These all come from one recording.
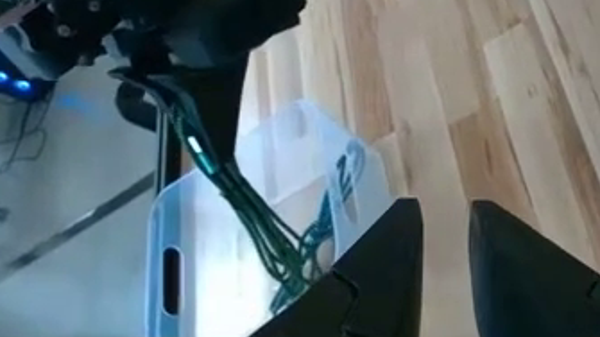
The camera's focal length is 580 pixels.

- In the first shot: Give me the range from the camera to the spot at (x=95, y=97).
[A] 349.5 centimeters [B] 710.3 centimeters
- A
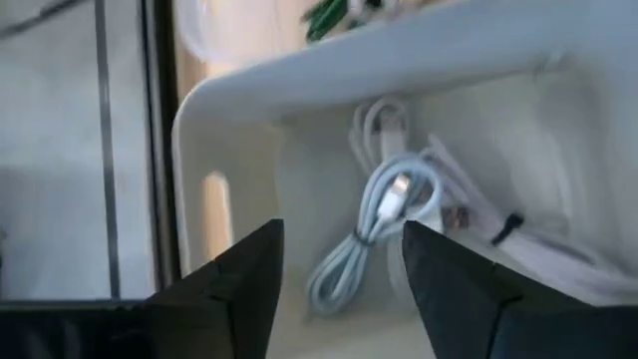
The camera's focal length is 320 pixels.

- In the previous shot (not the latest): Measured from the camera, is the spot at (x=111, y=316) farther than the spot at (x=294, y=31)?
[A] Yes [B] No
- A
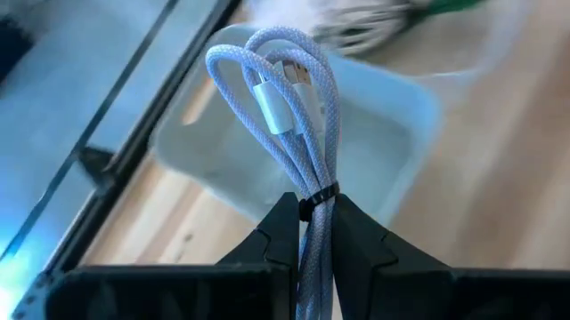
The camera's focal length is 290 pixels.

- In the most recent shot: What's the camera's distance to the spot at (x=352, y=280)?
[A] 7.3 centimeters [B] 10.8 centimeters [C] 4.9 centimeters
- A
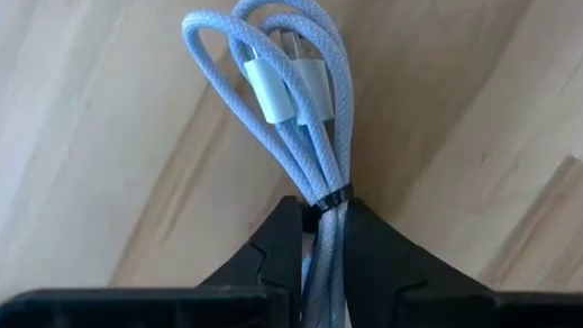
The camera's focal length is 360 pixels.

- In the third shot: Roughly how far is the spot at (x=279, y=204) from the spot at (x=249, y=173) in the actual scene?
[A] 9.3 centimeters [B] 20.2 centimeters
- B
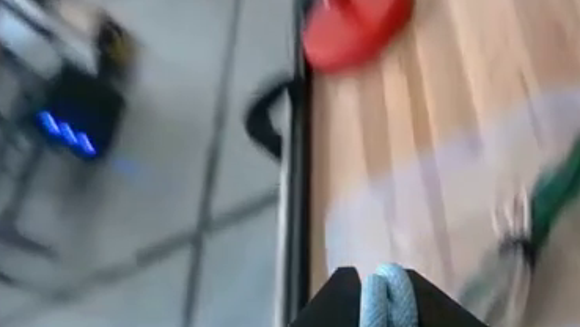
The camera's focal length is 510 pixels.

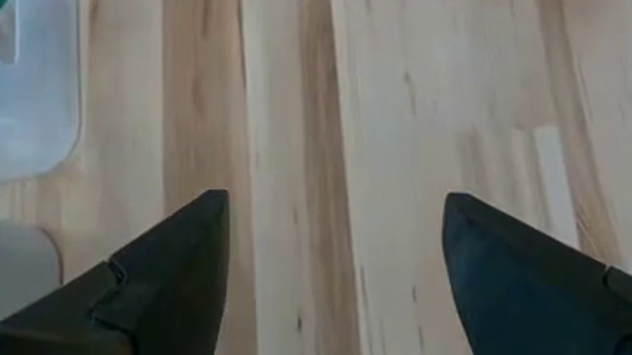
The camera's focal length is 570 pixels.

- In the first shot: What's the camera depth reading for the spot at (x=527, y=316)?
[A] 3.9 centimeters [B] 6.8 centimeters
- B
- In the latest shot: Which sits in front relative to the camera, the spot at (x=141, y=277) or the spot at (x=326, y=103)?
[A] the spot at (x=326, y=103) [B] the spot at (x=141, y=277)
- B
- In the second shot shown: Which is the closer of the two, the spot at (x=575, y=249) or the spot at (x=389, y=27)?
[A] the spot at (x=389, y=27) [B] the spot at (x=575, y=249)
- A
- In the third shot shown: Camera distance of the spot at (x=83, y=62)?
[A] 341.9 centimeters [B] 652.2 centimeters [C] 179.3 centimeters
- C
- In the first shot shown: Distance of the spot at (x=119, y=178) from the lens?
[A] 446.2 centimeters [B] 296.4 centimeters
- B
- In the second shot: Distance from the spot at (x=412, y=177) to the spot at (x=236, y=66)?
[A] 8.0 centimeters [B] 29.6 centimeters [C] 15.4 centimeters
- C
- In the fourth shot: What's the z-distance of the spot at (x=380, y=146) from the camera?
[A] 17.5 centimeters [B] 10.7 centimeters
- B
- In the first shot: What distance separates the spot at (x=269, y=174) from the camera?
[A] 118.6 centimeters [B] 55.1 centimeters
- B
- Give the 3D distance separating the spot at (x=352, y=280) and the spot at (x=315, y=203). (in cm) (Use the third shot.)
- 2.7 centimeters
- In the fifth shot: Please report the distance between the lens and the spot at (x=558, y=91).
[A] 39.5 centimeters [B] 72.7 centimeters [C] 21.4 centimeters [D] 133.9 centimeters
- A
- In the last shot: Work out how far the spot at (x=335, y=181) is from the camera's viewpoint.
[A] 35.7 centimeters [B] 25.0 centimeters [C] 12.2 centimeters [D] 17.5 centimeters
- B
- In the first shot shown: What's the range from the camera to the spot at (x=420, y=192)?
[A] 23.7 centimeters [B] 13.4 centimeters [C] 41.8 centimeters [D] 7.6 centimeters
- C
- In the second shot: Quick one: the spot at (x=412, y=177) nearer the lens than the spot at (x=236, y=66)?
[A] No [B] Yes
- B
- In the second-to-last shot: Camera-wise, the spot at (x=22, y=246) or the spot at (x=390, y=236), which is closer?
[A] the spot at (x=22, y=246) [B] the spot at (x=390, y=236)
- B
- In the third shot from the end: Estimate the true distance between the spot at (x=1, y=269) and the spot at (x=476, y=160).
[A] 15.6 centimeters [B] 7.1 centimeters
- A
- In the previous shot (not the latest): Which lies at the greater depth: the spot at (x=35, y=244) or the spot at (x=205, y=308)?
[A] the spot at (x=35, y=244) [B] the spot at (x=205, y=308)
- A
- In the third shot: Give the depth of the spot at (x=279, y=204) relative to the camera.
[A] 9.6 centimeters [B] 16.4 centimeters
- A
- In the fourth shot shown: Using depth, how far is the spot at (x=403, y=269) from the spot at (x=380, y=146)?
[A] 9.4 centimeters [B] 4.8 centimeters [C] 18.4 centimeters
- B
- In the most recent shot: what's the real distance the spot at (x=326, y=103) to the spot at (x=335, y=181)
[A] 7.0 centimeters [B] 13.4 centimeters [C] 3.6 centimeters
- C
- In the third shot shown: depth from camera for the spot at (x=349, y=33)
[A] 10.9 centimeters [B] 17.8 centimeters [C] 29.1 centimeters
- C
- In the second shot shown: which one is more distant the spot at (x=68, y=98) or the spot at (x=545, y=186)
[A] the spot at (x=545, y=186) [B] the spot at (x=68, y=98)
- B
